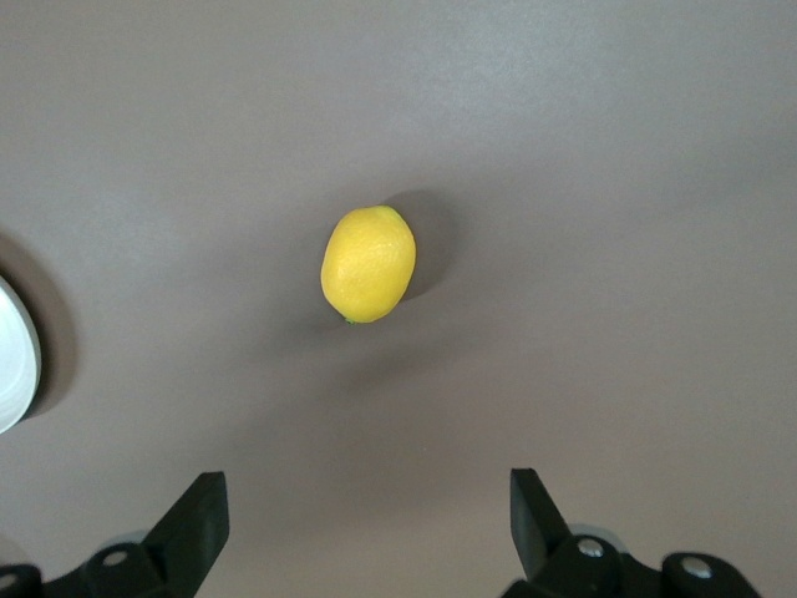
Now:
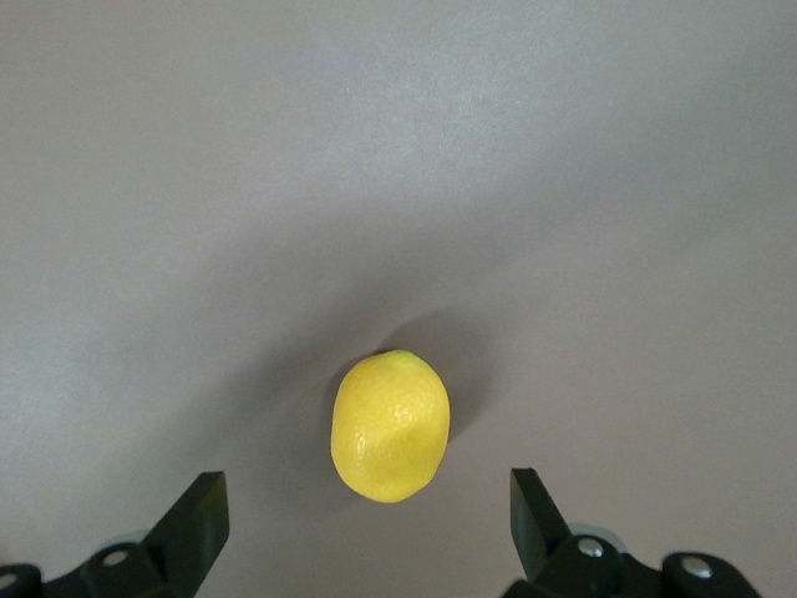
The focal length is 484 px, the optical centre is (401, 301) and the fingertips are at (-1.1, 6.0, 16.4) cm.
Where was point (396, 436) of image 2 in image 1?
[368, 264]
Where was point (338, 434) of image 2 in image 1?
[327, 255]
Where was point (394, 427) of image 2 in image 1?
[368, 257]
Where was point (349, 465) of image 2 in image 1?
[330, 280]
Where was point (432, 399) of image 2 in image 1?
[402, 243]
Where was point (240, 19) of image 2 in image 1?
out of view
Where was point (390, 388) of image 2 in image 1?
[371, 228]
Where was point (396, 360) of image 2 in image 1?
[381, 211]
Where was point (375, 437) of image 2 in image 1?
[353, 262]
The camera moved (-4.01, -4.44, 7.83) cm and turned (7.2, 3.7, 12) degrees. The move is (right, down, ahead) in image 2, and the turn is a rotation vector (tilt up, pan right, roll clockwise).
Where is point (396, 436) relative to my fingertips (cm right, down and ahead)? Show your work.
In image 1: (368, 264)
Lens distortion: small
Without the rotation = (368, 264) rotated by (-7.2, -3.7, -12) degrees = (336, 335)
Shift in y = 335 − 436 = -101 px
Pixels from centre = 335 − 301 = 34 px
Depth = (focal length × move down − pixels from centre × move ahead) ÷ shift = (484 × (-4.44) − 34 × 7.83) ÷ (-101) = (-2148.96 − 266.22) ÷ (-101) = -2415.18 ÷ (-101) = 23.9 cm
Right of the camera = (x − centre x) × depth ÷ focal length = (396 − 401) × 23.9 ÷ 484 = -0.2 cm
Down from the camera = (y − centre y) × depth ÷ focal length = (436 − 301) × 23.9 ÷ 484 = 6.7 cm
Offset = (right, down, depth) − fingertips = (-0.2, 6.7, 23.9) − (-1.1, 6.0, 16.4) = (0.9, 0.7, 7.5) cm
Between the fingers? no
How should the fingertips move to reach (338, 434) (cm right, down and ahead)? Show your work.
In image 1: (327, 255)
Lens distortion: small
Without the rotation = (327, 255) rotated by (-7.2, -3.7, -12) degrees = (293, 335)
Shift in y = 335 − 434 = -99 px
Pixels from centre = 335 − 301 = 34 px
Depth = (focal length × move down − pixels from centre × move ahead) ÷ shift = (484 × (-4.44) − 34 × 7.83) ÷ (-99) = (-2148.96 − 266.22) ÷ (-99) = -2415.18 ÷ (-99) = 24.4 cm
Right of the camera = (x − centre x) × depth ÷ focal length = (338 − 401) × 24.4 ÷ 484 = -3.2 cm
Down from the camera = (y − centre y) × depth ÷ focal length = (434 − 301) × 24.4 ÷ 484 = 6.7 cm
Offset = (right, down, depth) − fingertips = (-3.2, 6.7, 24.4) − (-1.1, 6.0, 16.4) = (-2.1, 0.7, 8.0) cm
Between the fingers? no
